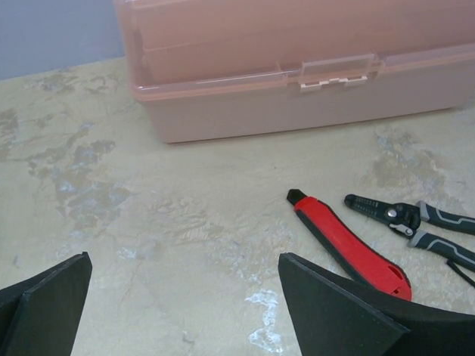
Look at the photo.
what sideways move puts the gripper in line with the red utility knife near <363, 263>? 178 mm right
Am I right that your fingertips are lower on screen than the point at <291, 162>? yes
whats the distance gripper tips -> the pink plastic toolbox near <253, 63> 257 mm
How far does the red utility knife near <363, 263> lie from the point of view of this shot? 327 mm
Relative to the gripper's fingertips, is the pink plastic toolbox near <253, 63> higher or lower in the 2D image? higher
